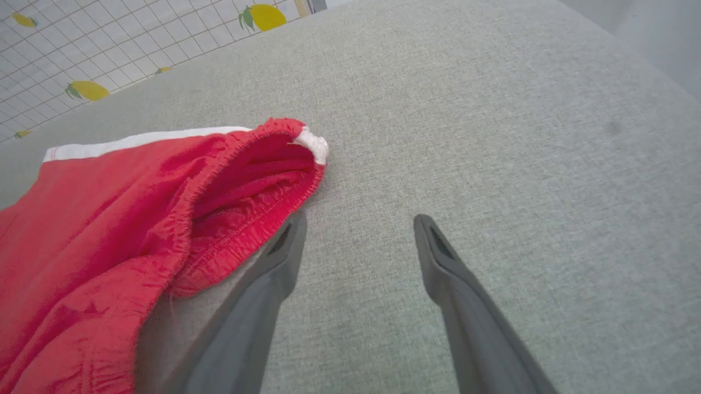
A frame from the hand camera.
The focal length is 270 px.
* **depth of point (655, 179):** 5.2 in.
* **farther object (point (244, 15) | point (258, 103)):** Point (244, 15).
* **point (118, 97) distance from lens:** 11.0 in.
